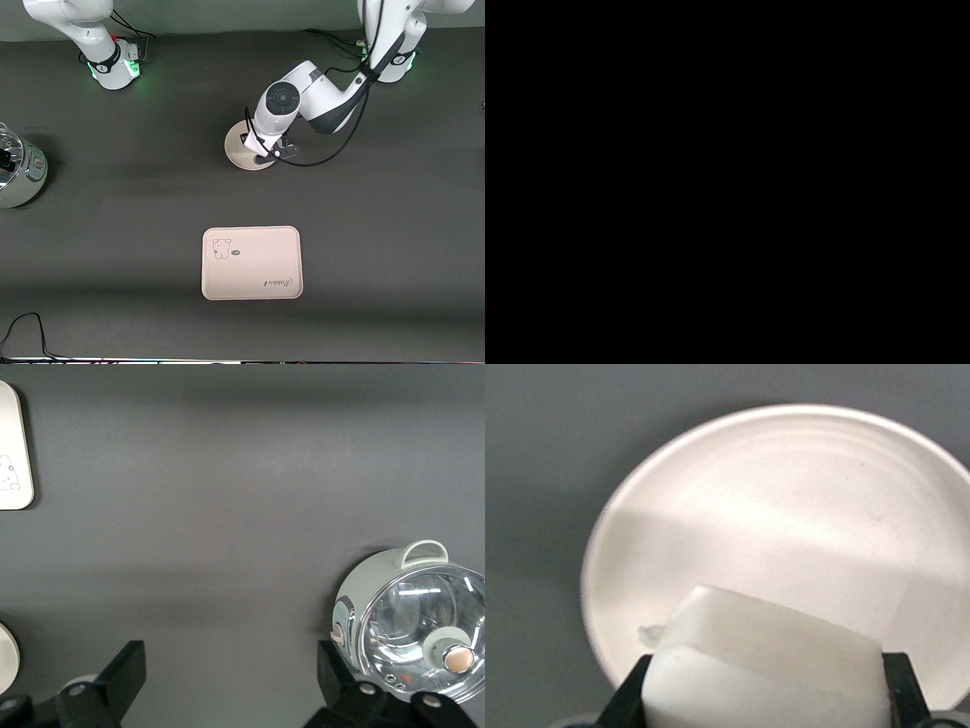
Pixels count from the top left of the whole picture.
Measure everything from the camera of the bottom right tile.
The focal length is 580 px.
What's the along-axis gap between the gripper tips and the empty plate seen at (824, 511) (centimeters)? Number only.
11.1
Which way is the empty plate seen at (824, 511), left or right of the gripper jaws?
right
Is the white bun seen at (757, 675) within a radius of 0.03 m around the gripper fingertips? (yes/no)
No
